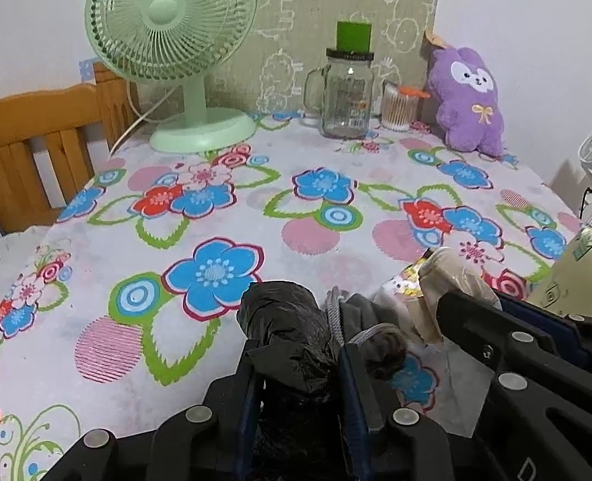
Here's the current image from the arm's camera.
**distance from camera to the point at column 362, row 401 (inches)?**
I'd say 3.2 in.

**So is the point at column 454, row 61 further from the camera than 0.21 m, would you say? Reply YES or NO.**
YES.

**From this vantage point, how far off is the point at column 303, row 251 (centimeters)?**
I'd say 29.7 cm.

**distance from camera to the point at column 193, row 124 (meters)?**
Somewhere near 0.500 m.

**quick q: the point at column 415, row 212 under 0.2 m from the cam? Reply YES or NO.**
NO.

